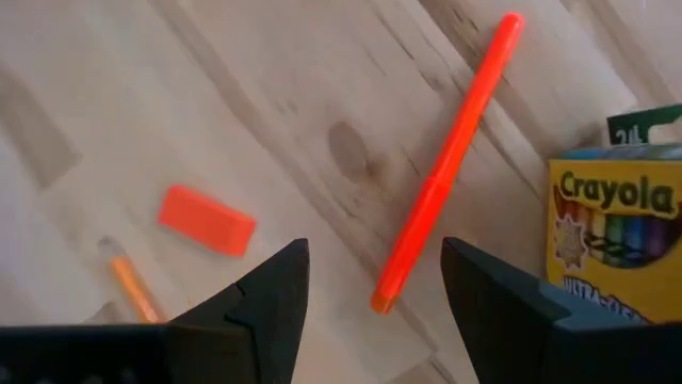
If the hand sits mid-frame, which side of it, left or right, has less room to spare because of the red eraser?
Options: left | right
left
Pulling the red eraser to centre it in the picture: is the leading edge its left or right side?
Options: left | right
right
